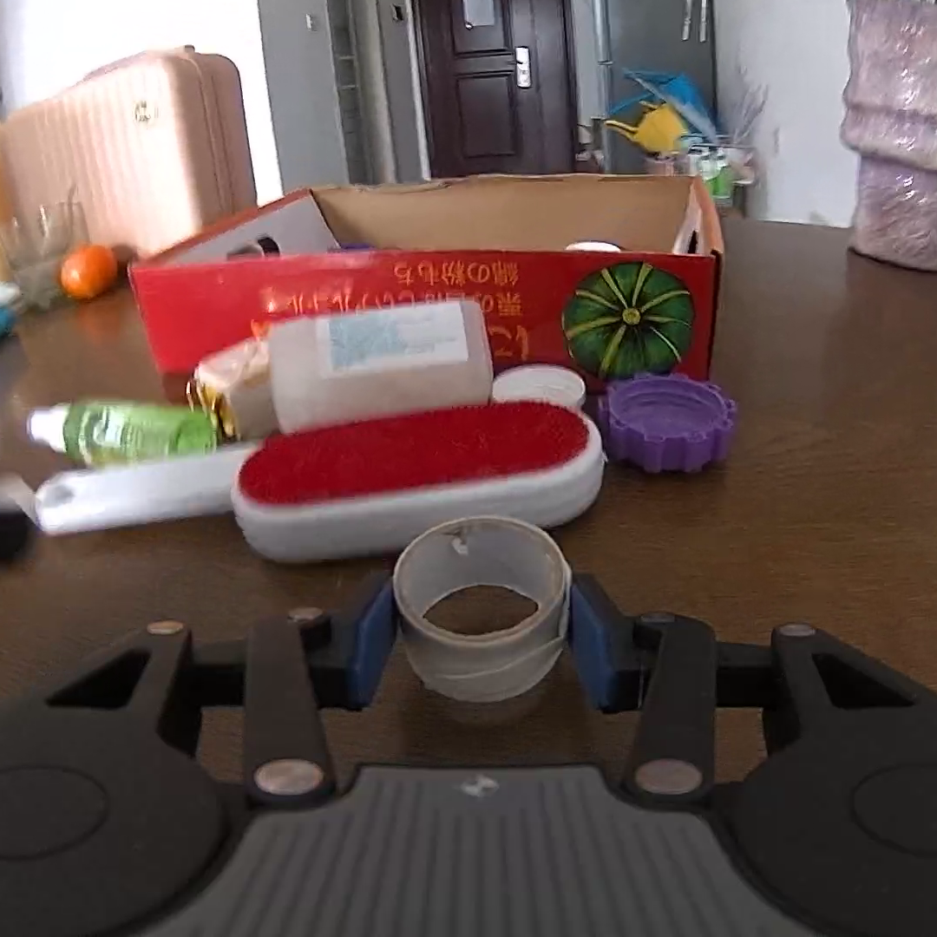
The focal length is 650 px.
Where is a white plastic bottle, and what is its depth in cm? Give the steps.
Position in the image: (376, 360)
Edge pixels: (270, 379), (489, 346)
Span in pixels = √((489 − 270)² + (379 − 346)²) = 221 px
Physical span ≈ 8.4 cm
Distance = focal length × physical span ÷ span in pixels = 650 × 8.4 ÷ 221 = 24.7 cm
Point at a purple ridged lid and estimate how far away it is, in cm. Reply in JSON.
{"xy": [667, 421], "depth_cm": 23.8}
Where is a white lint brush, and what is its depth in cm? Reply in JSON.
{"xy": [418, 481], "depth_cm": 20.5}
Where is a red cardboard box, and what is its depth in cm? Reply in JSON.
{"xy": [516, 318], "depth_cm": 28.8}
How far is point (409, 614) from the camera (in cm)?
13.0
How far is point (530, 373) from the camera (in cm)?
28.7
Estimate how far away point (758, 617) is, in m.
0.176
